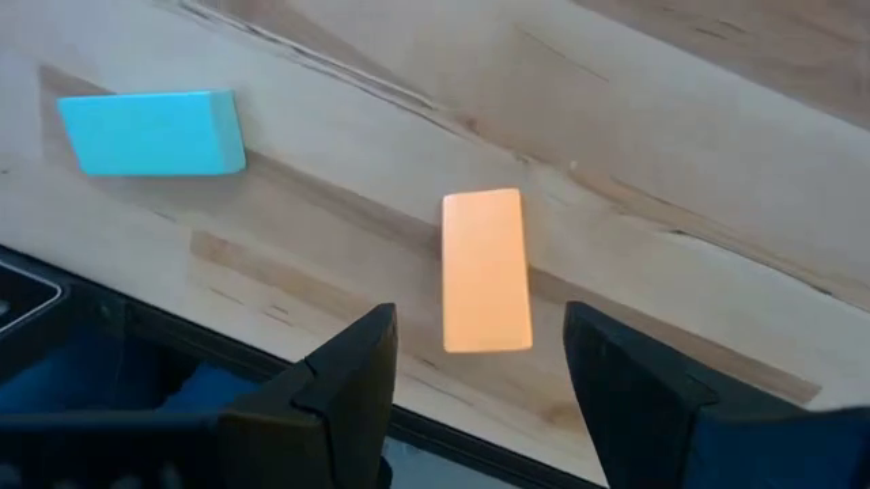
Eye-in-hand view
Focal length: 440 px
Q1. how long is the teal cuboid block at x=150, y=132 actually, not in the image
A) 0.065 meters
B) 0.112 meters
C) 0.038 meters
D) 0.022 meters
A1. A)

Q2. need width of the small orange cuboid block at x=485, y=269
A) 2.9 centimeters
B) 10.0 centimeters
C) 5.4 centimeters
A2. A)

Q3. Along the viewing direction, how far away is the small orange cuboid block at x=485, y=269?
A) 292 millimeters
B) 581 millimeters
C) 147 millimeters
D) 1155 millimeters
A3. C)

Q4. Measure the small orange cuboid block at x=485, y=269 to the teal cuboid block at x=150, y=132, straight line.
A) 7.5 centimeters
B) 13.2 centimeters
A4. B)

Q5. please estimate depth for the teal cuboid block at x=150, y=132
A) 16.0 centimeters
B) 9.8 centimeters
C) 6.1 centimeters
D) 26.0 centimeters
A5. A)

